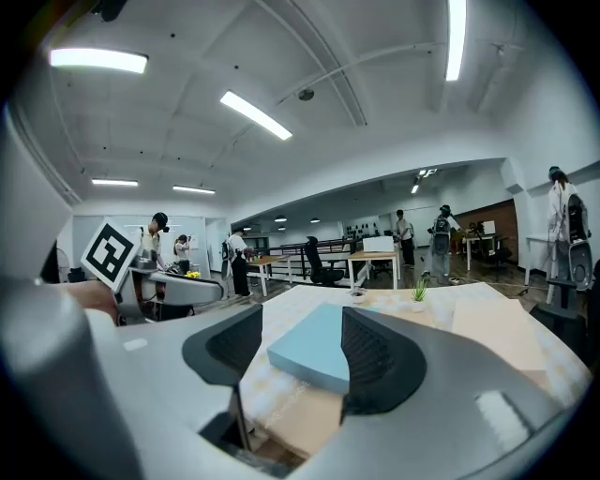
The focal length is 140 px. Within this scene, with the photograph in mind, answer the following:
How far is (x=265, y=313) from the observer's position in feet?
2.083

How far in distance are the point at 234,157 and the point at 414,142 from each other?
425.3 centimetres

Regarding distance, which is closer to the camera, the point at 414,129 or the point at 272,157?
the point at 414,129

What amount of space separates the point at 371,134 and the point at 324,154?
1.078 meters

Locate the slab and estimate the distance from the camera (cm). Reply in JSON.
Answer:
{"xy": [314, 352], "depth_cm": 29.5}

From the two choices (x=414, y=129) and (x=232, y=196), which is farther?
(x=232, y=196)

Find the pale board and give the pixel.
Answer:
[492,328]

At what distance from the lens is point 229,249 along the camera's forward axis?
3096 millimetres

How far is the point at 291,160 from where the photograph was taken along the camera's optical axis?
3424 millimetres

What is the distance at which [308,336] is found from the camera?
36.4 cm

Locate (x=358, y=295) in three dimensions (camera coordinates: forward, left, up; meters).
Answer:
(0.630, -0.271, -0.276)

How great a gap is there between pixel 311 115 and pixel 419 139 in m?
2.103

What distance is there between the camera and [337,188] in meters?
2.839

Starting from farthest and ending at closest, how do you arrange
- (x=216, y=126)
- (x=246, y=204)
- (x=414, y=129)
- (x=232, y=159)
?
1. (x=246, y=204)
2. (x=232, y=159)
3. (x=216, y=126)
4. (x=414, y=129)

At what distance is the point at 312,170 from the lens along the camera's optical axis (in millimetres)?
3101

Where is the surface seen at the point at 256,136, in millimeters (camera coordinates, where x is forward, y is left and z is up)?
(2806, 1062, 2377)

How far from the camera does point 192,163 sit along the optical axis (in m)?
3.217

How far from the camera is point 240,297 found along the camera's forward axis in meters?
2.808

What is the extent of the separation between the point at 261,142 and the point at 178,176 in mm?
3030
